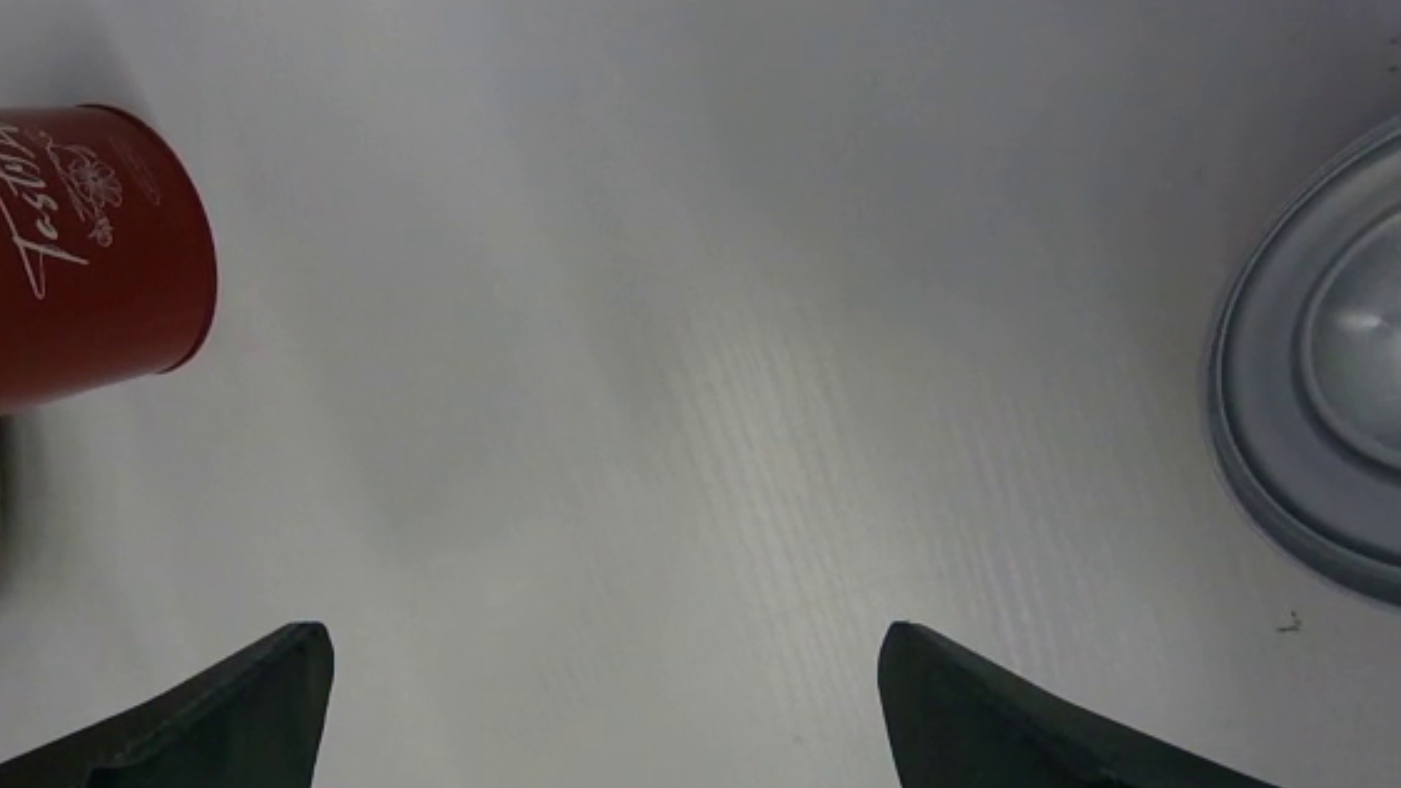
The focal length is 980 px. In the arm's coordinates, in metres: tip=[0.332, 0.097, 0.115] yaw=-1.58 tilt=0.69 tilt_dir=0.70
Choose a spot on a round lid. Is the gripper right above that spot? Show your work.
Round lid: at (1305, 370)
Spot straight below the gripper: (812, 460)
Error right in the image ≈ 0.094 m
Error up in the image ≈ 0.032 m
Image right, in the arm's axes = (cos(yaw), sin(yaw)) = (cos(-1.58), sin(-1.58)) = (-0.009, -1.000)
Image up, in the arm's axes = (-sin(yaw), cos(yaw)) = (1.000, -0.009)
Move = error right * image right + error up * image up = 0.094 * (-0.009, -1.000) + 0.032 * (1.000, -0.009) = (0.031, -0.094) m
New position = tip + move = (0.332, 0.097) + (0.031, -0.094) = (0.363, 0.003) m
Distance to move = sqrt(0.031^2 + (-0.094)^2) = 0.099 m
Lined up (within 0.02 m)? 0.099 >= 0.02, so no
